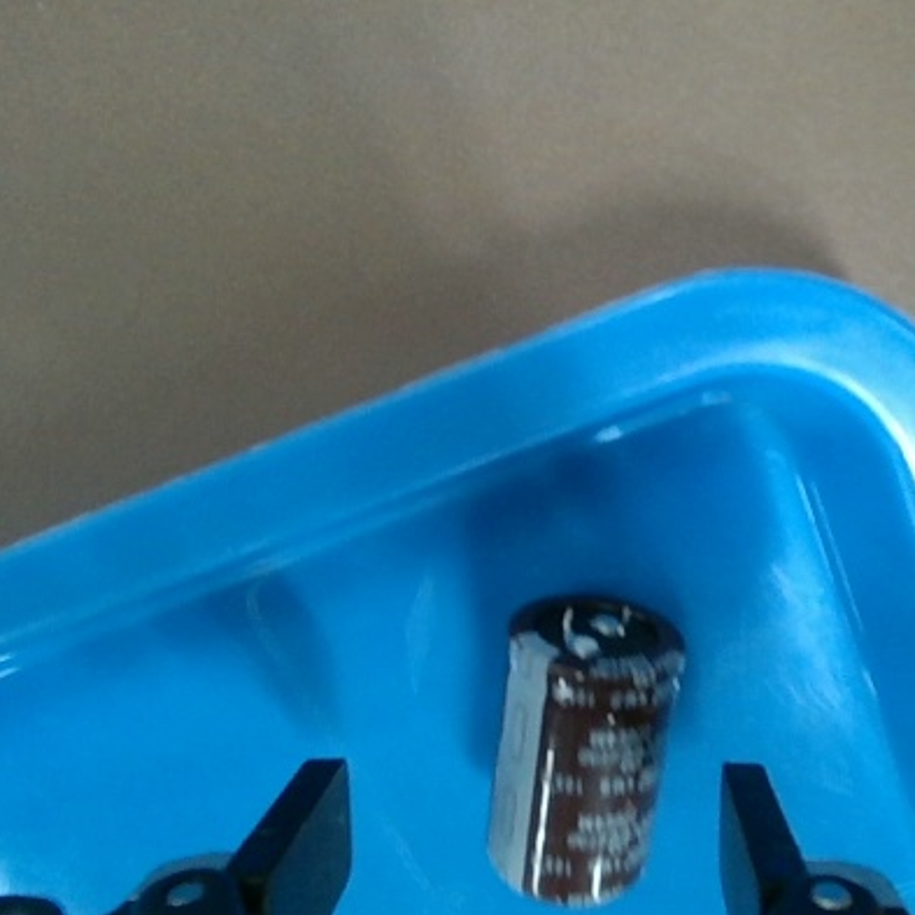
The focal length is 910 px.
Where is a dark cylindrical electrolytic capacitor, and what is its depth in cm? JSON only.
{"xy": [590, 748], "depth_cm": 14.4}
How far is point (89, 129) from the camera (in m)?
0.147
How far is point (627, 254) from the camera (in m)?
0.153
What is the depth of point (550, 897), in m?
0.153
